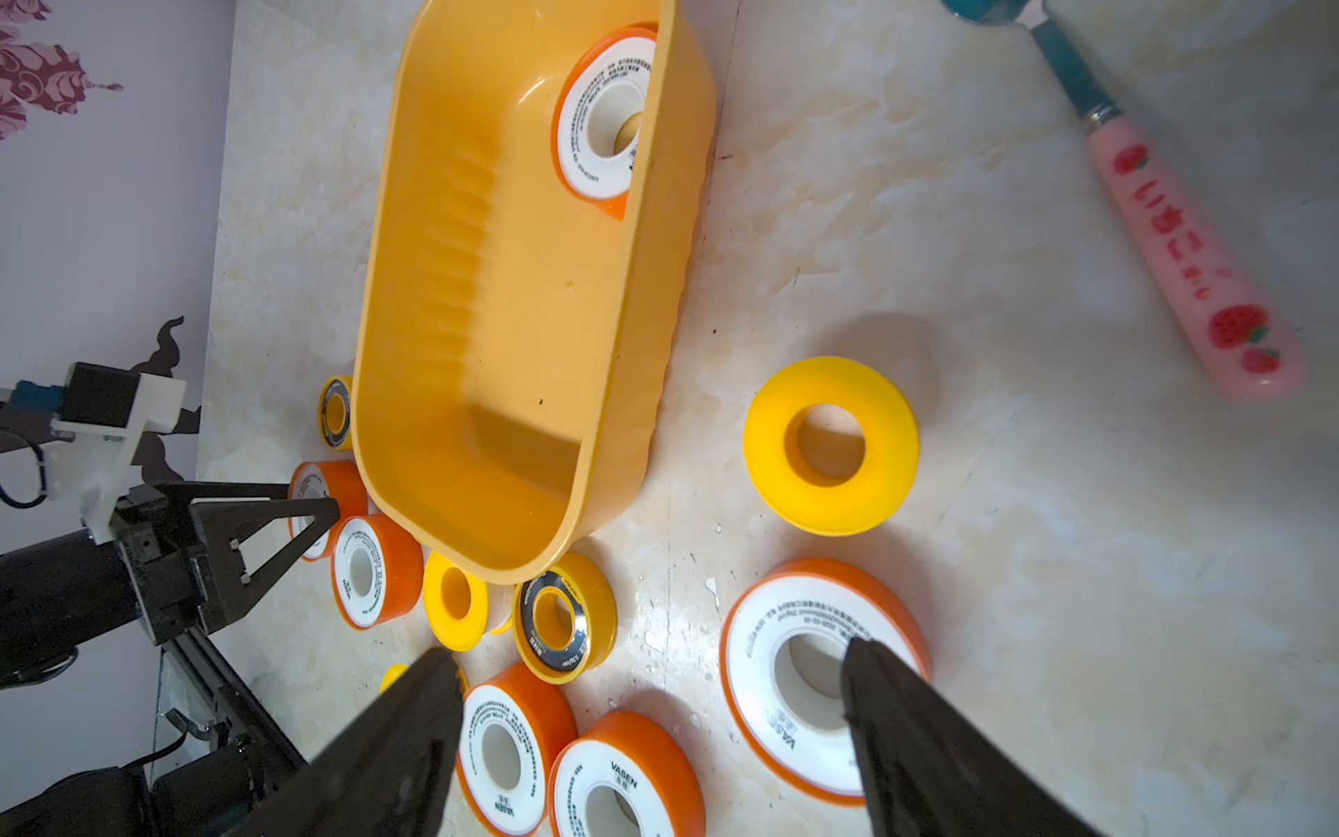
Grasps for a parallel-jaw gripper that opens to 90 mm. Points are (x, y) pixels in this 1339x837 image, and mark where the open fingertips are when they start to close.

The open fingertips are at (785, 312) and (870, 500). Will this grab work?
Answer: No

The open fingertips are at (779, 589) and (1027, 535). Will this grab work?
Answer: No

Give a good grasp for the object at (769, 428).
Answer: [[738, 451], [953, 455]]

